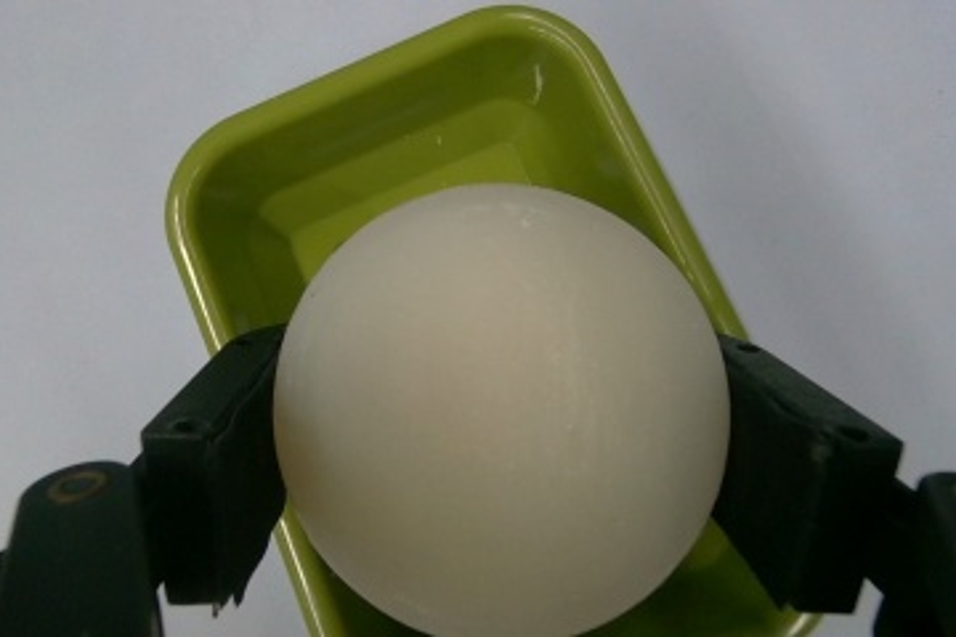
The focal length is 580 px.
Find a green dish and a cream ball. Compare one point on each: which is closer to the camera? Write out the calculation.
Green dish: at (487, 102), depth ≈ 12.8 cm
Cream ball: at (503, 383), depth ≈ 6.5 cm
Compare the depths: 6.5 < 12.8
Closer to the camera: cream ball
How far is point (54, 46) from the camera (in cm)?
16.3
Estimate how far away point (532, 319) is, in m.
0.066
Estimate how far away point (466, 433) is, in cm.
6.5
